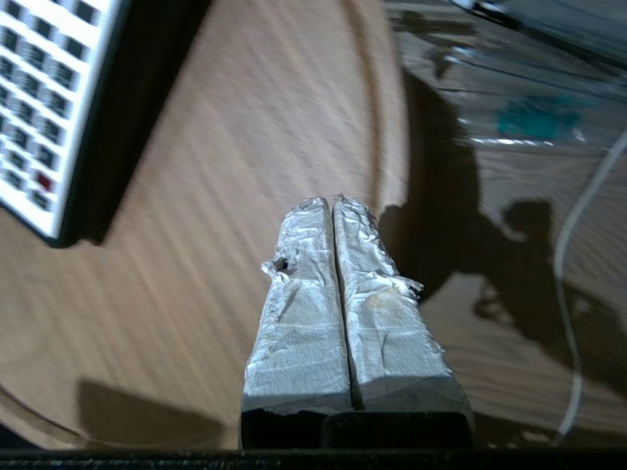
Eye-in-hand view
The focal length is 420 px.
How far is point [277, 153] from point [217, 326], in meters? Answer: 0.103 m.
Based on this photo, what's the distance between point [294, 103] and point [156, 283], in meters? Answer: 0.134 m.
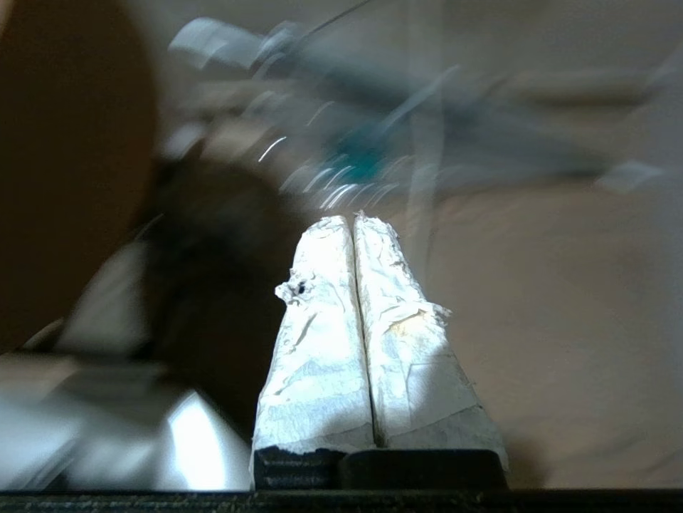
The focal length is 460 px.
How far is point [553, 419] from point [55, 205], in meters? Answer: 0.719 m.
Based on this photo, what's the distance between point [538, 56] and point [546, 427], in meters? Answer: 0.545 m.
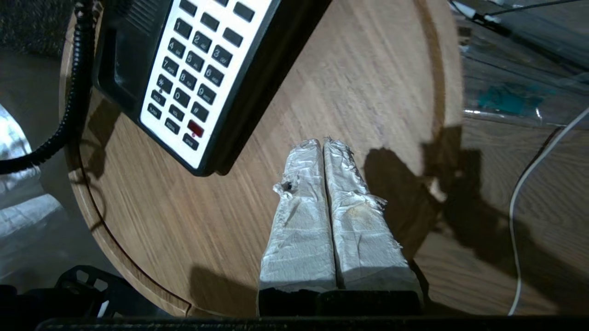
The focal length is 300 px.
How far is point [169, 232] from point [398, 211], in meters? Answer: 0.224 m.
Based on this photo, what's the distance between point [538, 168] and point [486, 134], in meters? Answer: 0.131 m.
